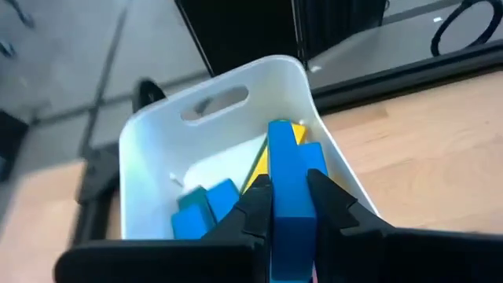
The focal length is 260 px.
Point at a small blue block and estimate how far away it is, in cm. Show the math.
Pixel: (222, 196)
Edge pixels: (210, 207), (237, 191)
Apparent size = √((237 - 210)² + (207 - 191)²) = 31 px
True size ≈ 2.5 cm
Depth = focal length × true size / apparent size = 260 × 2.5 / 31 = 21.0 cm
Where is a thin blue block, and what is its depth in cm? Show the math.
Pixel: (294, 232)
Edge pixels: (273, 200), (310, 200)
Apparent size = 310 - 273 = 37 px
True size ≈ 1.2 cm
Depth = focal length × true size / apparent size = 260 × 1.2 / 37 = 8.4 cm
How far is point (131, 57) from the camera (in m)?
1.93
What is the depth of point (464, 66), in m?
0.22
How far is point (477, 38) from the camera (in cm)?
107.8
